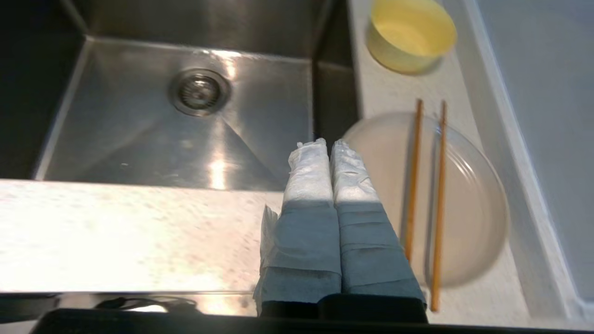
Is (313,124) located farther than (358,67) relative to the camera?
Yes

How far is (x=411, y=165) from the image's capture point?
34.7 centimetres

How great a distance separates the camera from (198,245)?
293mm

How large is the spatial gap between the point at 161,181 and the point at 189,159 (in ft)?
0.201

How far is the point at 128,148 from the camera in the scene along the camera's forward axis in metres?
0.537

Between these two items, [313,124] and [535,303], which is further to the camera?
[313,124]

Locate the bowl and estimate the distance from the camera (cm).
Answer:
[408, 34], 45.2 cm

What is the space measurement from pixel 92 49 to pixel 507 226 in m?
0.772

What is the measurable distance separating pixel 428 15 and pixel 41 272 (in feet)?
1.818

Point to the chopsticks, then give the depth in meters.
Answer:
[414,193], 0.329 meters

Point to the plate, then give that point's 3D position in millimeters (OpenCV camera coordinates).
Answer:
(473,204), at (201, 42, 340)

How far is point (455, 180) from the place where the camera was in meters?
0.354

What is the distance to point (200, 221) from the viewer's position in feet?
0.989

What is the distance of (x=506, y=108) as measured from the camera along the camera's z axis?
38.3 cm

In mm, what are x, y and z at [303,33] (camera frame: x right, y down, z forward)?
(10, -273, 605)

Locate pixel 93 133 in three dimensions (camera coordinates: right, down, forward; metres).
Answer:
(-0.370, -0.062, 0.537)

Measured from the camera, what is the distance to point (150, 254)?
0.930ft

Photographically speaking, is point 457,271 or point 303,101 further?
point 303,101

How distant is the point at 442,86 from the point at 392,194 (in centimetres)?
18.9

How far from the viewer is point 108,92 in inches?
22.59
